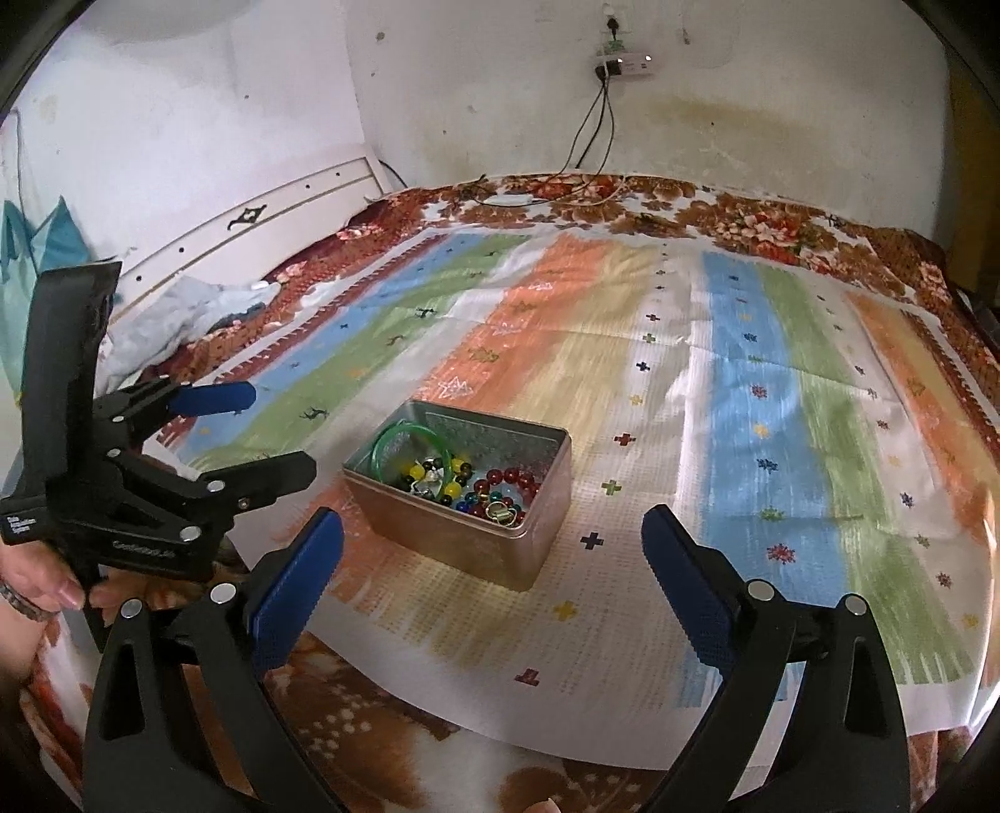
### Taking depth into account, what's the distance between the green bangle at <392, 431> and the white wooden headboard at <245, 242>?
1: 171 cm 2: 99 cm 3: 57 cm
2

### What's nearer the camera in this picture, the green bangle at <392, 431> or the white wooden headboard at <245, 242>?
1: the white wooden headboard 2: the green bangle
2

